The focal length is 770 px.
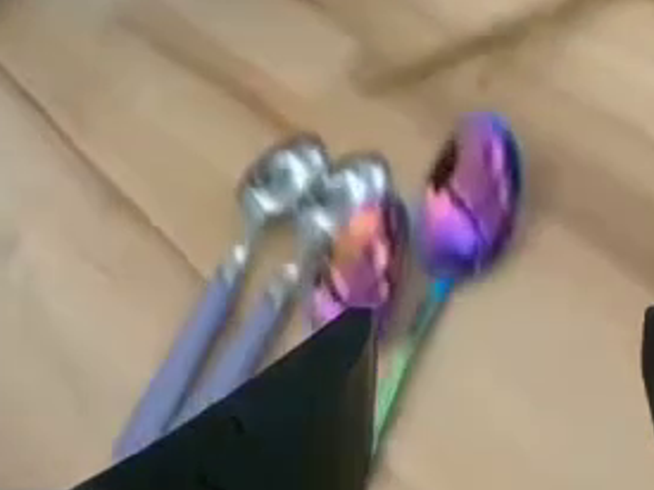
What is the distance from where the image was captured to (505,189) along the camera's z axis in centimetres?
29.0

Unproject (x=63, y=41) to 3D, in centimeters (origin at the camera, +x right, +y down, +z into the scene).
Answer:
(-15.5, -12.3, 48.5)

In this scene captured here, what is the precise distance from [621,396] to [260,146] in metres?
0.207

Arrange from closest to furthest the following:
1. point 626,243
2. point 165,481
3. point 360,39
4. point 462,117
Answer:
1. point 165,481
2. point 626,243
3. point 462,117
4. point 360,39

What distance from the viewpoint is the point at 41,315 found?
1.262 feet

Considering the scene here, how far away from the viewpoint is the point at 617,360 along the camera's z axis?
262 mm

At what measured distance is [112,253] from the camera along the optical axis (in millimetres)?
385

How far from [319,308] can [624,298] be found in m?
0.118

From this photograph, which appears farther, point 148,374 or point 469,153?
point 148,374

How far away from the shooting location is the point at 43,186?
42.8cm

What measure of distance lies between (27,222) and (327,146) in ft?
0.540

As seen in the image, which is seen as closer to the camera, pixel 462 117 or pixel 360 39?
pixel 462 117

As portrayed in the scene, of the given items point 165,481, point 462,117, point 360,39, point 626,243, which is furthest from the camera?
point 360,39

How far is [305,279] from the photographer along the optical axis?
1.082 ft

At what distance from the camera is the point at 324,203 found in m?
0.343

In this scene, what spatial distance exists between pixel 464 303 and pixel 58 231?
8.56 inches

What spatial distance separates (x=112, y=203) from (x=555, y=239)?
222mm

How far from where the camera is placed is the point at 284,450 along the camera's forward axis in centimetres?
6.7

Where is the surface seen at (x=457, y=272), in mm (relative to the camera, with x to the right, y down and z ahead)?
(52, 11, 298)

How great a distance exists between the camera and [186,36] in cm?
44.2

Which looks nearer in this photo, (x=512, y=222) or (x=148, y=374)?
(x=512, y=222)

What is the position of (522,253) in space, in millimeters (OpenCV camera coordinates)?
(77, 3, 296)
